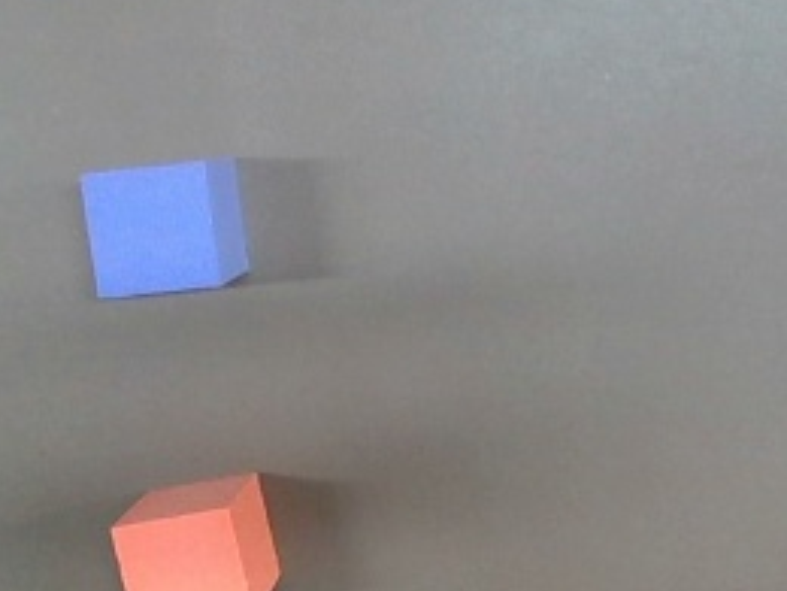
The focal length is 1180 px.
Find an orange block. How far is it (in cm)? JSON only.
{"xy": [195, 550], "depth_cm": 58.0}
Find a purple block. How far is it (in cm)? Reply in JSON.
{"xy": [158, 225], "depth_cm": 55.0}
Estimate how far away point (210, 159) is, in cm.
60.8
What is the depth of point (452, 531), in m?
0.642
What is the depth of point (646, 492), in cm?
63.6
